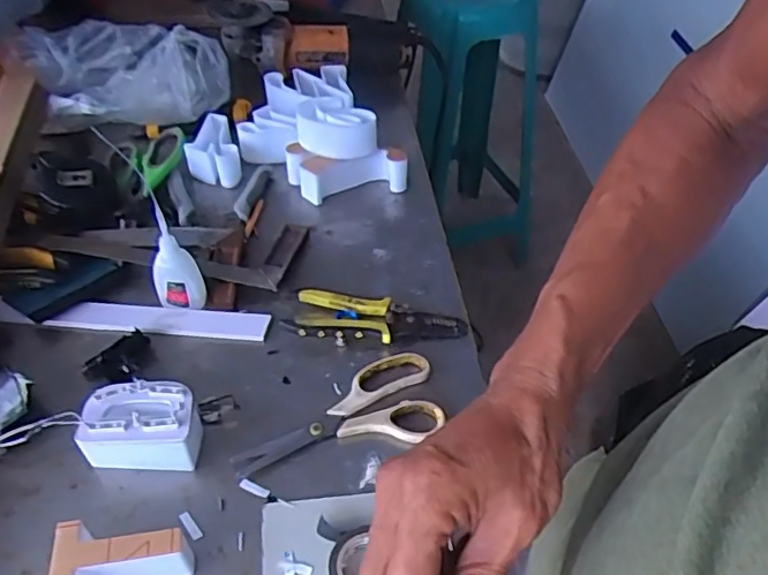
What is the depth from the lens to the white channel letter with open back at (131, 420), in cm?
51.9
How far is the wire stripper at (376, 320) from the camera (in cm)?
62.9
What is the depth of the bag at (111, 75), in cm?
79.9
